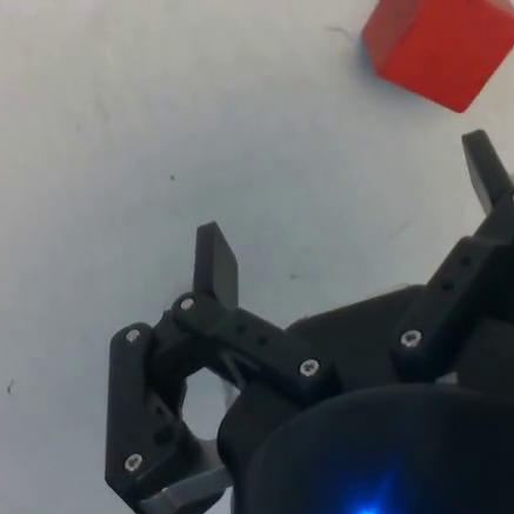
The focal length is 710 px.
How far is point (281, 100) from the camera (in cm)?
38.6
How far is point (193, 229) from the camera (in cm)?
43.9
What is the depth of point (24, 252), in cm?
44.4
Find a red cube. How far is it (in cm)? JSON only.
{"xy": [438, 47], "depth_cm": 31.8}
